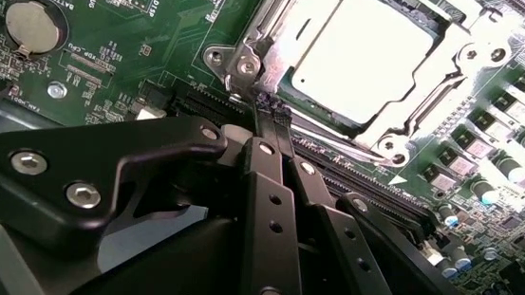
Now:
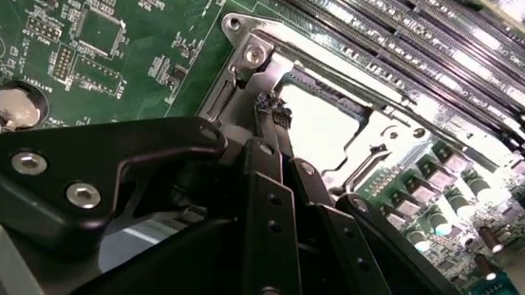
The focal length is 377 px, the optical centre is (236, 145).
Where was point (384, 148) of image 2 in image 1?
[458, 72]
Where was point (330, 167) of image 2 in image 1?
[394, 98]
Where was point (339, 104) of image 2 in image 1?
[410, 17]
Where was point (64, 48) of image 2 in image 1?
out of view
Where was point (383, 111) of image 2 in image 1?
[461, 24]
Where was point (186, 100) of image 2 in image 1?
[231, 16]
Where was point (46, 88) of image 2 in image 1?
[67, 4]
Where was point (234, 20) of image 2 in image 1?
out of view
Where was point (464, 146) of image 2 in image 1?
out of view
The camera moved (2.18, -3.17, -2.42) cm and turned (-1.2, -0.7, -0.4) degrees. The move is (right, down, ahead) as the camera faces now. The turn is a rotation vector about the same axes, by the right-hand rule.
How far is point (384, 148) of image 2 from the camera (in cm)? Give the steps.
In image 1: (458, 72)
Lens distortion: small
Corrected for the turn = (458, 72) rotated by (1.2, 0.7, 0.4) degrees = (466, 65)
Disparity in y = 65 - 148 = -83 px
Pixels from centre = 65 - 145 = -80 px
Depth = (focal length * move down - pixels from centre * move ahead) / disparity = (377 * (-3.17) - (-80) * (-2.42)) / (-83) = (-1195.09 - 193.6) / (-83) = -1388.69 / (-83) = 16.7 cm
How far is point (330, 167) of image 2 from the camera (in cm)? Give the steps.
In image 1: (394, 98)
Lens distortion: small
Corrected for the turn = (394, 98) rotated by (1.2, 0.7, 0.4) degrees = (400, 91)
Disparity in y = 91 - 167 = -76 px
Pixels from centre = 91 - 145 = -54 px
Depth = (focal length * move down - pixels from centre * move ahead) / disparity = (377 * (-3.17) - (-54) * (-2.42)) / (-76) = (-1195.09 - 130.68) / (-76) = -1325.77 / (-76) = 17.4 cm
